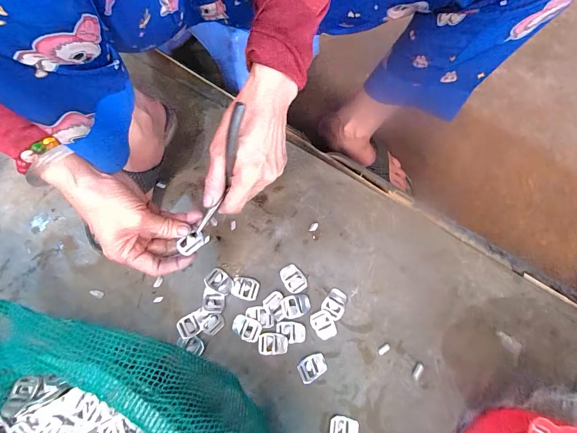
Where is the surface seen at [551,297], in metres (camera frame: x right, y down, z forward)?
(0.387, 0.119, 0.439)

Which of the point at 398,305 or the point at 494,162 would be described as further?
the point at 494,162

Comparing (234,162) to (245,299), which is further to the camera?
(245,299)

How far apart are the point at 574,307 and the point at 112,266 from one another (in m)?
0.672

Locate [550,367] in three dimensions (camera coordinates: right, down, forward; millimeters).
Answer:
(359, 207, 409)

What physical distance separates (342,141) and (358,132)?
0.106 ft

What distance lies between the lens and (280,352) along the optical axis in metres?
0.404

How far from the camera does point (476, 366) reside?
1.343ft

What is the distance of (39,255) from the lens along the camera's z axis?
0.430 m

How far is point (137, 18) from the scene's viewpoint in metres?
0.297

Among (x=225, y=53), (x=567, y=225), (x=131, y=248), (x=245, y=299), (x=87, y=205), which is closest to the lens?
(x=87, y=205)

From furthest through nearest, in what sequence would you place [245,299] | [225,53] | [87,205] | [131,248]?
1. [225,53]
2. [245,299]
3. [131,248]
4. [87,205]

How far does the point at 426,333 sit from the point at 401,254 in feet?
0.369

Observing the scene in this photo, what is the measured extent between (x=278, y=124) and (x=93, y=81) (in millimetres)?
164

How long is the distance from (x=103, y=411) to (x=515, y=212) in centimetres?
76.9

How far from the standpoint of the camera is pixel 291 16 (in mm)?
254

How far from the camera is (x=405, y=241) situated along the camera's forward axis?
0.445m

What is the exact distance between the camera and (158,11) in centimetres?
31.1

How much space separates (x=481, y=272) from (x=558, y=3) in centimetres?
32.4

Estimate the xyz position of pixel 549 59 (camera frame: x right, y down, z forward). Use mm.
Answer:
(606, -365, 694)

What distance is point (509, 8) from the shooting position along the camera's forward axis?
0.931 feet

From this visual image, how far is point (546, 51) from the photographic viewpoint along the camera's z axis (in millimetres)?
698

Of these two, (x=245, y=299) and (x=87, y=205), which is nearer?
(x=87, y=205)
